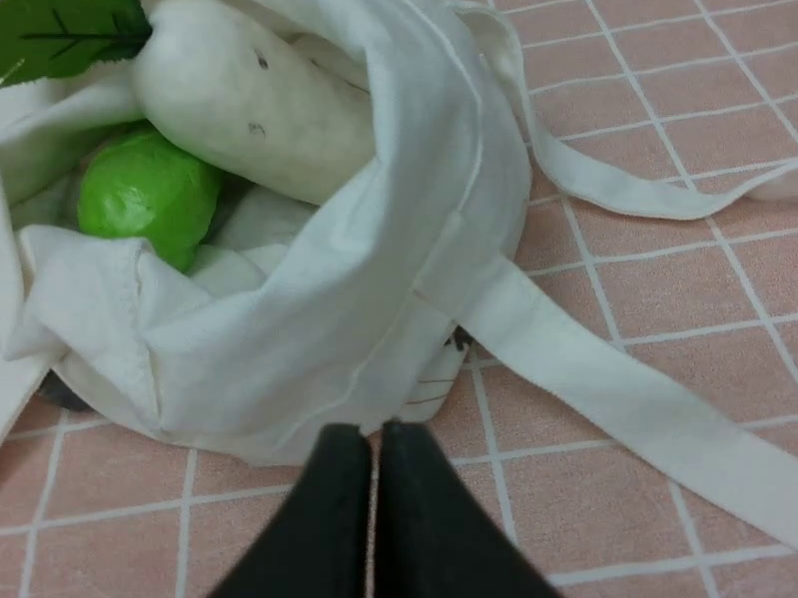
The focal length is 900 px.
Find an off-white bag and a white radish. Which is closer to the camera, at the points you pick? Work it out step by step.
Off-white bag: at (274, 345), depth ≈ 22.9 cm
White radish: at (238, 98), depth ≈ 31.0 cm
Compare the depths: 22.9 < 31.0
Closer: off-white bag
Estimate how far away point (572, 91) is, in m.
0.417
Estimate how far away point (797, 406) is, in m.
0.276
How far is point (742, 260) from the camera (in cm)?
32.3
